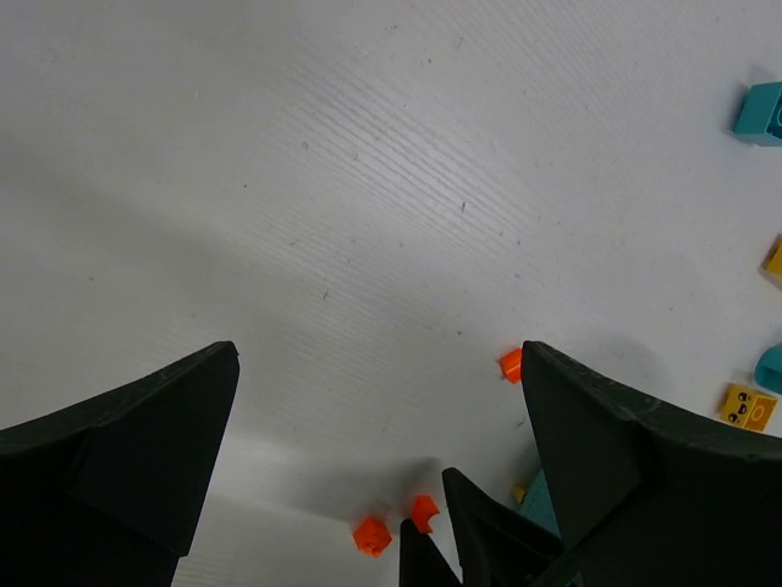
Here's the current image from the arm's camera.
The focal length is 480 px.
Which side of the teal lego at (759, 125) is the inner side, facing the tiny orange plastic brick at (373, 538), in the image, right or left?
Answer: left
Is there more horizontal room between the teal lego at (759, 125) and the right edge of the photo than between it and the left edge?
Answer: no
